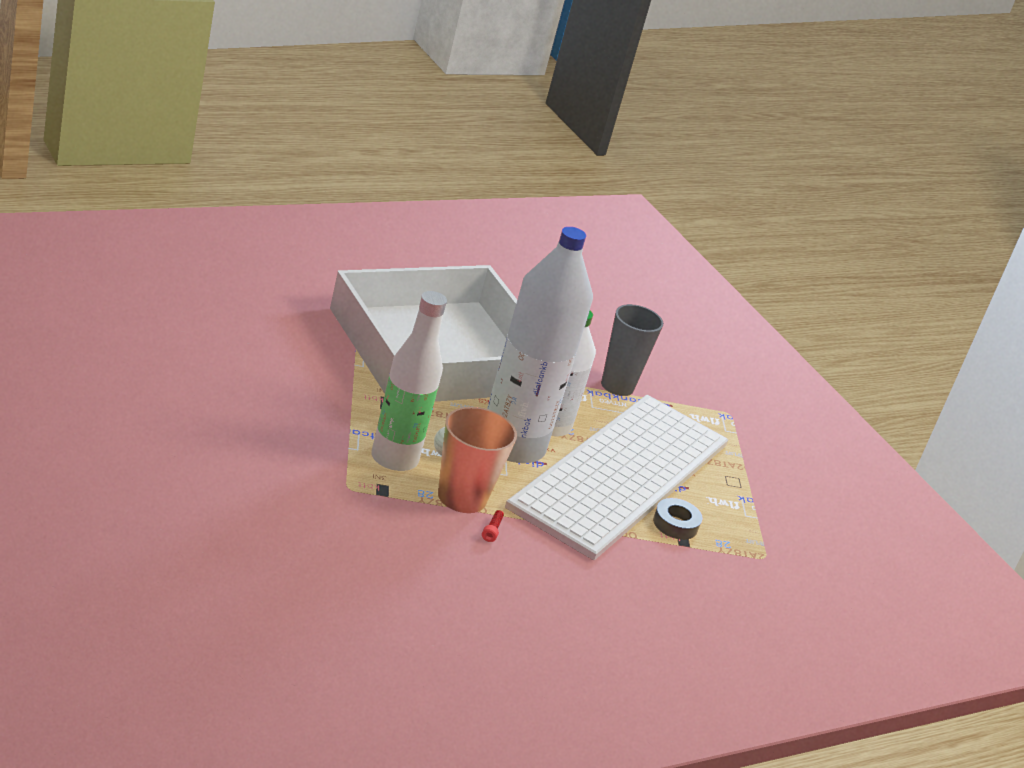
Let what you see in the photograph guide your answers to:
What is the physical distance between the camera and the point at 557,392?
217.1 centimetres

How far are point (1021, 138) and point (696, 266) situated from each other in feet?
11.224

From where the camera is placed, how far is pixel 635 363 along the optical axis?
93.31 inches

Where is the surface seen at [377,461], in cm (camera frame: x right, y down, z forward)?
(-16.4, 9.4, 214.5)

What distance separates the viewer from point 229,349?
227.4 centimetres

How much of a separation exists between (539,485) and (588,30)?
9.776ft

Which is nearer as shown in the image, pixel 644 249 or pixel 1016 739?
pixel 644 249

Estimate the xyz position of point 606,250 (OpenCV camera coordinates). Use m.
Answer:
(0.147, -0.208, 2.749)

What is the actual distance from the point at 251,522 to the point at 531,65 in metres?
3.479

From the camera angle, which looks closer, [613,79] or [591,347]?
[591,347]

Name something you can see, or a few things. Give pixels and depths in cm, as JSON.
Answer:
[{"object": "bottle", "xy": [411, 390], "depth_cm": 207.8}, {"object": "cup", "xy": [473, 457], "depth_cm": 204.5}]

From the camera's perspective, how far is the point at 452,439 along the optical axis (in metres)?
2.048

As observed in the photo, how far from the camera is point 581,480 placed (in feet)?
7.173

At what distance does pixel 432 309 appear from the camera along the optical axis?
2034mm

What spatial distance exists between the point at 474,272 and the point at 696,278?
0.429 metres

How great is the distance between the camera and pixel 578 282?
6.874 ft

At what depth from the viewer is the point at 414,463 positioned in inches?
84.62

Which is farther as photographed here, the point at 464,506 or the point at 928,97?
the point at 928,97
